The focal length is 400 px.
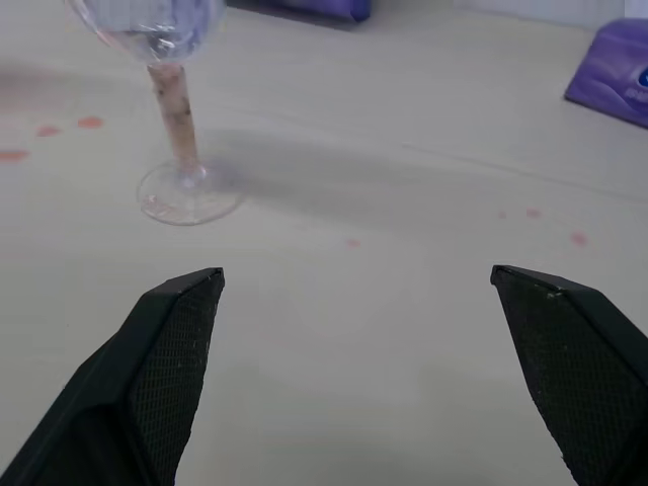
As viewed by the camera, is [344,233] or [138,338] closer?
[138,338]

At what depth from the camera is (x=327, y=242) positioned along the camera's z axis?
0.245 m

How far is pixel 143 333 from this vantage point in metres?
0.067

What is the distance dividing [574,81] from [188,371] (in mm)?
480

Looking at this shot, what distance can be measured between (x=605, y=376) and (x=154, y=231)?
23.5cm

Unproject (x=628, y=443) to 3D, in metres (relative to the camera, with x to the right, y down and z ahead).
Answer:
(0.047, 0.030, 0.060)

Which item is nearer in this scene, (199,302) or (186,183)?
(199,302)

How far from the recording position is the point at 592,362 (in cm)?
6.8

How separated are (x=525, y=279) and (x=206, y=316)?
73 mm

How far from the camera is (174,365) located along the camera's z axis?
2.82 inches

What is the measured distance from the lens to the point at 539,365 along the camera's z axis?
83 mm

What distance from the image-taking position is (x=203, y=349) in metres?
0.087

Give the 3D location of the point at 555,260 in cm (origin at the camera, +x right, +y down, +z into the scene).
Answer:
(14.9, 1.0, 24.8)

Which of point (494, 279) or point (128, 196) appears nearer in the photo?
point (494, 279)

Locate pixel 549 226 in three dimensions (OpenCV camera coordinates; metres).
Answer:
(0.161, -0.013, 0.274)

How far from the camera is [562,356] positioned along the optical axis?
76 millimetres

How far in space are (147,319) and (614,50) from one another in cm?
49.0

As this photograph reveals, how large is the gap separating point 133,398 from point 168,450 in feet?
0.052

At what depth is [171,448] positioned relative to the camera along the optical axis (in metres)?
0.069

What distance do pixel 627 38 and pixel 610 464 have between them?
1.510 feet

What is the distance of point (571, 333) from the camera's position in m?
0.073

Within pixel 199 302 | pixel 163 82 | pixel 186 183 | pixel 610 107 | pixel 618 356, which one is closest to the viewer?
pixel 618 356

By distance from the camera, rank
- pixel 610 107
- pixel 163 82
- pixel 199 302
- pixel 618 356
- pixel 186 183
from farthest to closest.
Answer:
pixel 610 107 → pixel 186 183 → pixel 163 82 → pixel 199 302 → pixel 618 356
